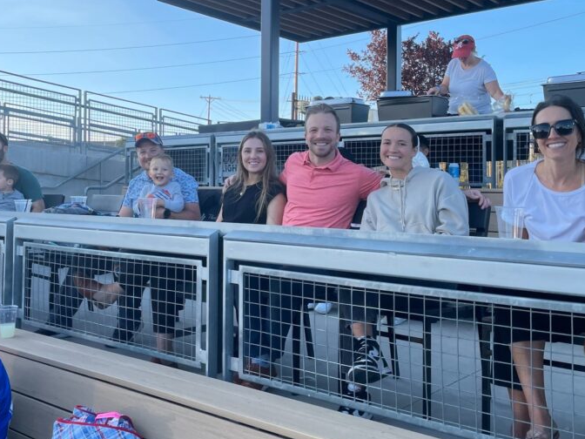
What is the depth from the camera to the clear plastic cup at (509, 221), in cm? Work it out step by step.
Edges: (510, 207), (510, 239)
True size parallel to the image plane ~ 13.6 cm
Apparent size = 239 - 207 = 32 px
Focal length ~ 610 px
Distance = focal length * true size / apparent size = 610 * 13.6 / 32 = 259.2 cm
